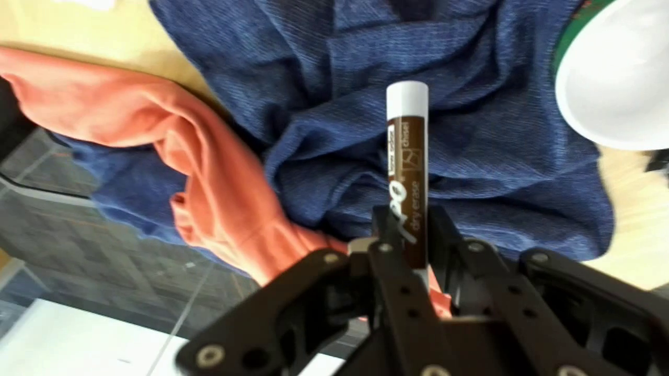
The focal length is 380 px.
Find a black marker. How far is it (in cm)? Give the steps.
Position in the image: (410, 161)
Edges: (388, 175), (427, 175)
Apparent span = 427 - 388 = 39 px
Actual span ≈ 1.6 cm
Distance = focal length * actual span / apparent span = 380 * 1.6 / 39 = 15.6 cm
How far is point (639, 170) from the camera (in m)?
0.380
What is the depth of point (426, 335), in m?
0.079
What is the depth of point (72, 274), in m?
3.246
